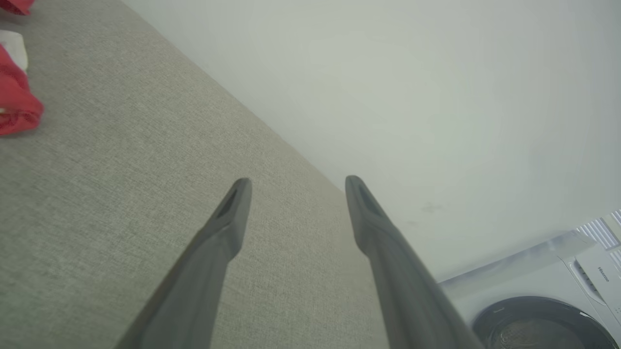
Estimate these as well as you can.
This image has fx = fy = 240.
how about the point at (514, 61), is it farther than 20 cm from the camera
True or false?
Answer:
True.
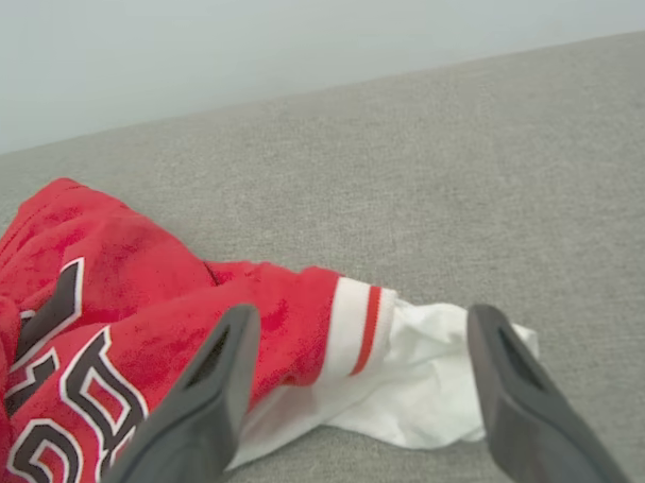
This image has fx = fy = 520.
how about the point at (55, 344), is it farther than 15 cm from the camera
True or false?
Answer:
True.
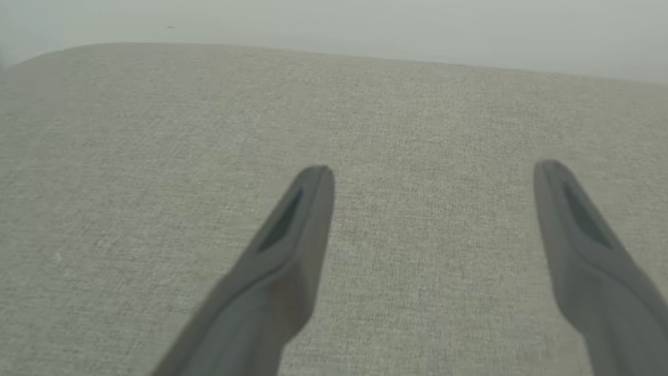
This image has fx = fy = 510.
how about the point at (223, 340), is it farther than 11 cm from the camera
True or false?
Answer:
False.
